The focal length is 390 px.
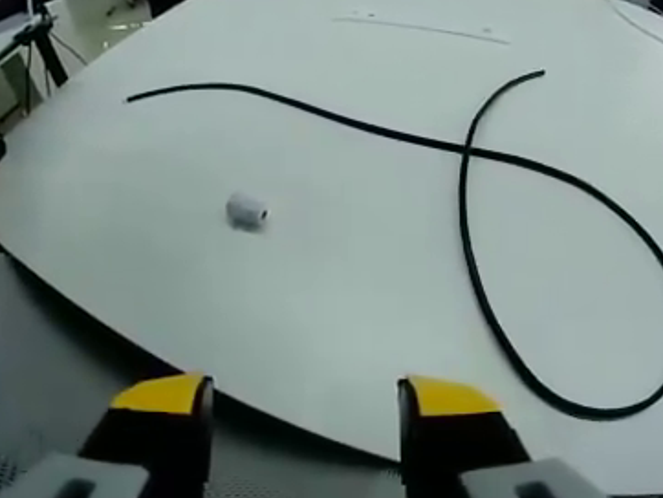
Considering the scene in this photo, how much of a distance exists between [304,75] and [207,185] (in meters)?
0.206

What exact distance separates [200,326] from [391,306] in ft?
0.433

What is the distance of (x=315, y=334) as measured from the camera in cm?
24.9

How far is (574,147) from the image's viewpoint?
336mm

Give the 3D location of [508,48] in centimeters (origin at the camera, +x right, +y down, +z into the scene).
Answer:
(26.5, -28.7, 47.0)

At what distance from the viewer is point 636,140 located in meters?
0.338

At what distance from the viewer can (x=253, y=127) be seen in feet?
1.277

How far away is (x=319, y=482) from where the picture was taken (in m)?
0.192

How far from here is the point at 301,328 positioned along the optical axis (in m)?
0.252

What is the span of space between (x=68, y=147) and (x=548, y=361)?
0.564 meters

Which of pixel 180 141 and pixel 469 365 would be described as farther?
pixel 180 141

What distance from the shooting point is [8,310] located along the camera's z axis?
10.53 inches

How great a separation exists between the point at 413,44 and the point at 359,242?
354 mm

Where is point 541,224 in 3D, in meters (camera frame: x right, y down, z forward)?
(0.173, -0.017, 0.284)

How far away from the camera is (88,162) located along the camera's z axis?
15.20 inches

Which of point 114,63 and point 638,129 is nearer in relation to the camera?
point 638,129

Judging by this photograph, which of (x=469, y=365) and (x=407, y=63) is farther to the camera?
(x=407, y=63)
